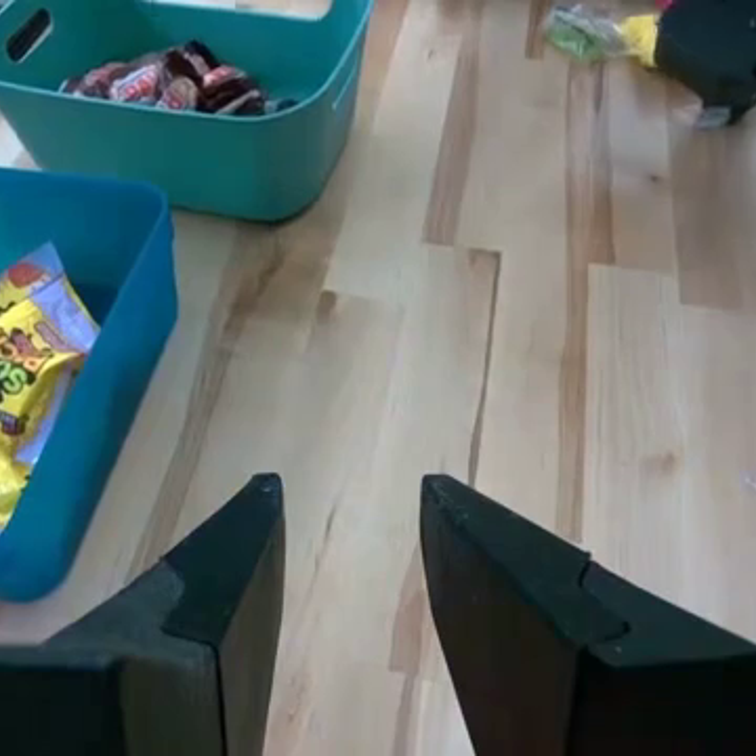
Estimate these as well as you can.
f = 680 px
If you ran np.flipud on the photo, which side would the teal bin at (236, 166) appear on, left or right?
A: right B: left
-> B
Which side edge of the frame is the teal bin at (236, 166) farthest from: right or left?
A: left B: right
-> B
